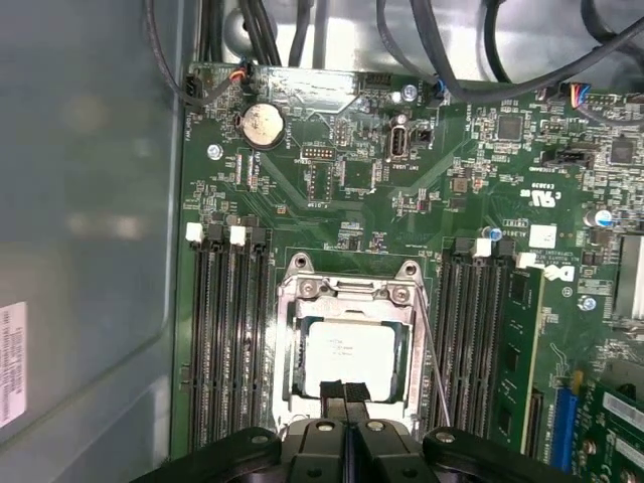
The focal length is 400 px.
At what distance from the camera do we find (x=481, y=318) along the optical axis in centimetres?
20.5

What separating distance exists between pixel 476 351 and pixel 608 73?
16.4 centimetres

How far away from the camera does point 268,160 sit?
0.667 ft

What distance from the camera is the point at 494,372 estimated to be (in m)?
0.207

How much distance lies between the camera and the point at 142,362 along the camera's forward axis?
180 millimetres

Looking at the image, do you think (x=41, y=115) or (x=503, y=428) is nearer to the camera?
(x=41, y=115)

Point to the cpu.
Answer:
(349, 347)

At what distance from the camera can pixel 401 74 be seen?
200 millimetres

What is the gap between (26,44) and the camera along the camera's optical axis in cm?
9.8

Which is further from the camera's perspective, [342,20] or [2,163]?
[342,20]

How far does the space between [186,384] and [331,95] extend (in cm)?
16.9

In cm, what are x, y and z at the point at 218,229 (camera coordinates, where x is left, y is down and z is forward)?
(4.8, -0.8, 18.7)

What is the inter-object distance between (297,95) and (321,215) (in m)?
0.062

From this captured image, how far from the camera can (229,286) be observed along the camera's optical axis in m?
0.205

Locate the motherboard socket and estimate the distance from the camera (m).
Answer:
[347,292], 0.202 m

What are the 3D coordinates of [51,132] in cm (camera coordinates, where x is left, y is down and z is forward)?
(7.5, -3.2, 10.9)

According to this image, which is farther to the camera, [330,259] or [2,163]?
[330,259]

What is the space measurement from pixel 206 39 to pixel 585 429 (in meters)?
0.278

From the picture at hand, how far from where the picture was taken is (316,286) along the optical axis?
0.663ft
